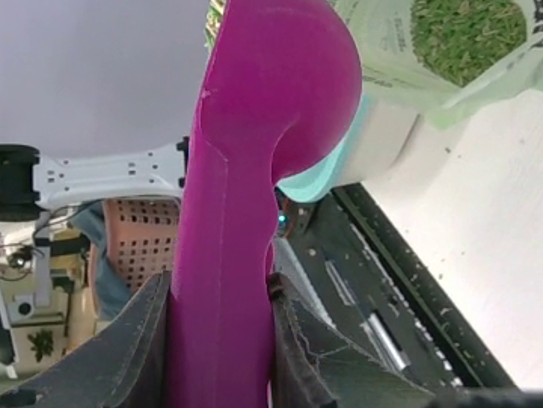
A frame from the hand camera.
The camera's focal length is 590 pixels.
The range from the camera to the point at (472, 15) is 36.8 cm.
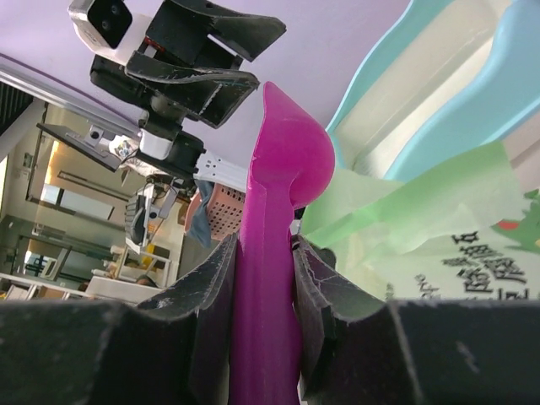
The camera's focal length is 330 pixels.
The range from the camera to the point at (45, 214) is 490.2 cm.
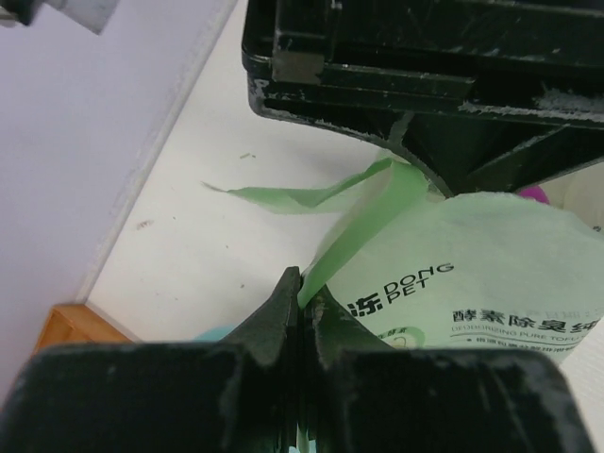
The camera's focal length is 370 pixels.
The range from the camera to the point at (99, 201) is 50.9 cm.
